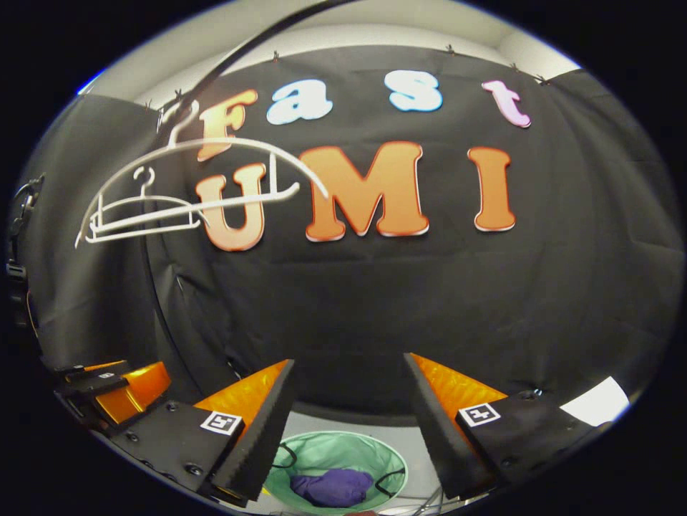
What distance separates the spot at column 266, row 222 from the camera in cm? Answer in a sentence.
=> The estimated depth of the spot at column 266, row 222 from the camera is 72cm.
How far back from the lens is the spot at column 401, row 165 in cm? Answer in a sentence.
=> The range from the camera to the spot at column 401, row 165 is 62cm.
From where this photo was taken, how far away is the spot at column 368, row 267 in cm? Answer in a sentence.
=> From the look of it, the spot at column 368, row 267 is 69cm from the camera.
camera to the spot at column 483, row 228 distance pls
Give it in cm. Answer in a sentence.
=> The camera depth at the spot at column 483, row 228 is 62cm.
